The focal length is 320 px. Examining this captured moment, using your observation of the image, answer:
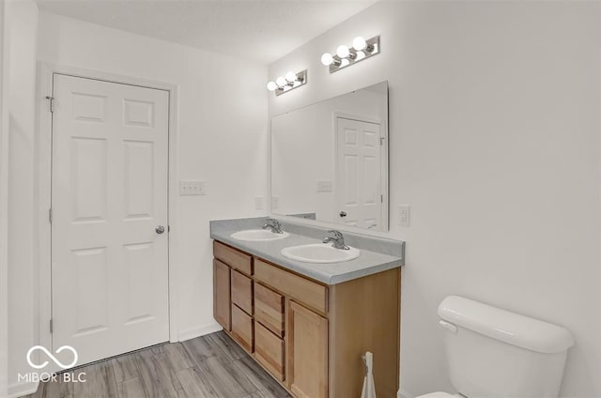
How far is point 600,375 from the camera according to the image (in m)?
1.12

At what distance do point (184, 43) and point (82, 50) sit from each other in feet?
2.24

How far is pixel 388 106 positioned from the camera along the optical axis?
1.82 metres

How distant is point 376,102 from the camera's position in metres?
1.87

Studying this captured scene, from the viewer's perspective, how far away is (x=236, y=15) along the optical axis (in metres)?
2.05

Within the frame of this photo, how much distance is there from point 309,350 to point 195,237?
138cm

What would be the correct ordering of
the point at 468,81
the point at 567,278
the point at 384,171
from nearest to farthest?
the point at 567,278
the point at 468,81
the point at 384,171

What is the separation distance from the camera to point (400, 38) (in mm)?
1756

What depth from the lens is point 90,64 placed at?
7.06 feet

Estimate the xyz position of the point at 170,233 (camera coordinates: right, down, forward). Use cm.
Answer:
(-100, 26, 248)

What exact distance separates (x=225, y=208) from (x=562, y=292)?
222cm

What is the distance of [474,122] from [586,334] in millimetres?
912

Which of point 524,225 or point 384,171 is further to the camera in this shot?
point 384,171

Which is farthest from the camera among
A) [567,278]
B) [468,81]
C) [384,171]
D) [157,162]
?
[157,162]

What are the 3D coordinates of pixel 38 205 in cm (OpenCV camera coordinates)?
(-165, 4, 202)

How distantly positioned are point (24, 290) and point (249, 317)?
1315mm

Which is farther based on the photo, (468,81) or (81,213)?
(81,213)

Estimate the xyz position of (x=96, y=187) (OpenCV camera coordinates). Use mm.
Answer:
(-1396, -80, 2197)

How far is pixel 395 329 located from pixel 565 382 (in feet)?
2.42

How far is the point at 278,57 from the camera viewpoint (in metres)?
2.73

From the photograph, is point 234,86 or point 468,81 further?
point 234,86

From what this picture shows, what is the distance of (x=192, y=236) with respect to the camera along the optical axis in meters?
2.56

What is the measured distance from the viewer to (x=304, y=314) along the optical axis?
165 cm
